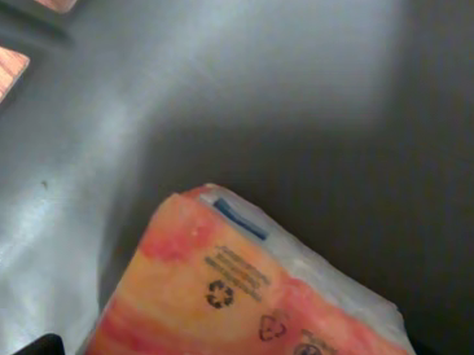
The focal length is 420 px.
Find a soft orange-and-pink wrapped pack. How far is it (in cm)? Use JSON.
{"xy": [246, 340], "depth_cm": 6.8}
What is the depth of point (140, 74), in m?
0.088
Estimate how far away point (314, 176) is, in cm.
9.0
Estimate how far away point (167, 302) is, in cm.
7.0
